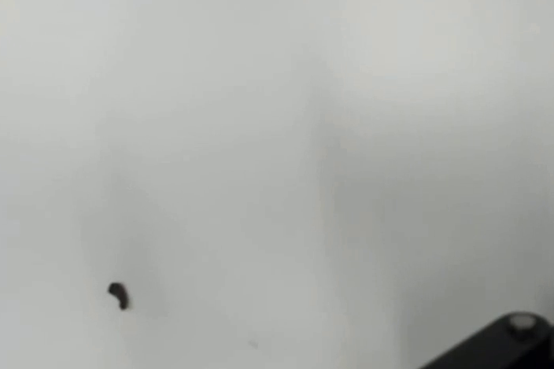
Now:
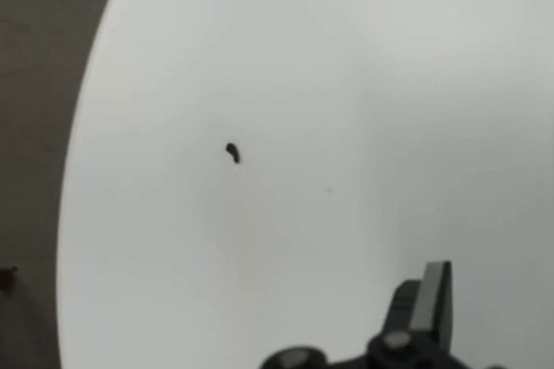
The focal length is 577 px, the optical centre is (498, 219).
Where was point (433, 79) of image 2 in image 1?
[398, 193]
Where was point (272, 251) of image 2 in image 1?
out of view
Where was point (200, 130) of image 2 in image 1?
[73, 267]
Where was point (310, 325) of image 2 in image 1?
out of view
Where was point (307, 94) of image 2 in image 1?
[223, 215]
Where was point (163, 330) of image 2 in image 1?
out of view
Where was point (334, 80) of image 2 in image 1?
[260, 197]
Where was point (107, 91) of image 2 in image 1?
out of view
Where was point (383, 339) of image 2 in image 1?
on the gripper
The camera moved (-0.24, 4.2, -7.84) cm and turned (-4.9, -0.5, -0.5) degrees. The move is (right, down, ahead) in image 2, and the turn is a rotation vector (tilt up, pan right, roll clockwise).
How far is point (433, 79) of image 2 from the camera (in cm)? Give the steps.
Match in image 1: (398, 193)
Lens distortion: small
Without the rotation = (398, 193) rotated by (4.9, 0.5, 0.5) degrees = (403, 142)
Shift in y = 142 - 79 = 63 px
Pixels from centre = 142 - 219 = -77 px
Depth = (focal length * move down - pixels from centre * move ahead) / shift = (577 * 4.2 - (-77) * (-7.84)) / 63 = (2423.4 - 603.68) / 63 = 1819.72 / 63 = 28.9 cm
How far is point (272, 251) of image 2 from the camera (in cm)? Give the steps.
Match in image 1: out of view, so can't triangulate
Estimated depth ~ 30.1 cm
